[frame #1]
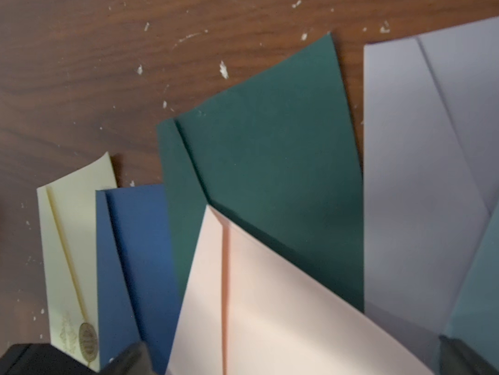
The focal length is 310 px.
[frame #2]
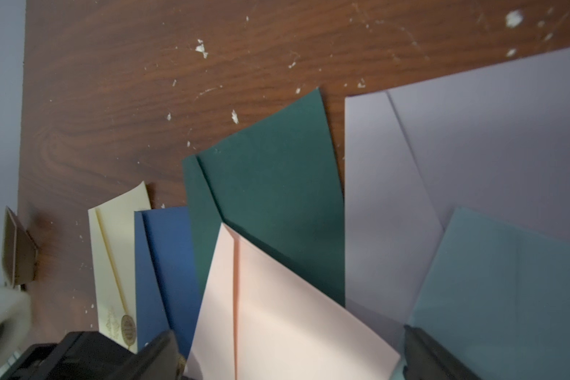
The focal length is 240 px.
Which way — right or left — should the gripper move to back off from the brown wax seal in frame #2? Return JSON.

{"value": "right"}

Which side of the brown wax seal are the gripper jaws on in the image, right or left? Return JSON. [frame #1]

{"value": "right"}

